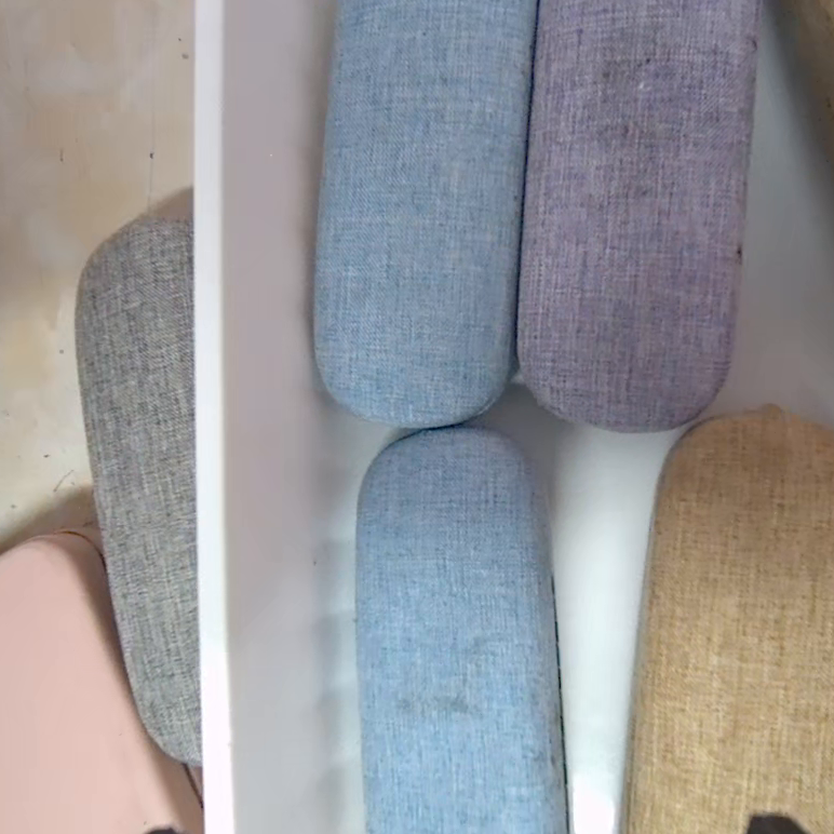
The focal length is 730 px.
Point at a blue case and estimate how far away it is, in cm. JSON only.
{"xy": [451, 526], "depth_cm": 20.9}
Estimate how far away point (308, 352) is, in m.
0.22
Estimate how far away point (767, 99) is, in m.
0.23
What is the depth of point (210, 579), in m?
0.18
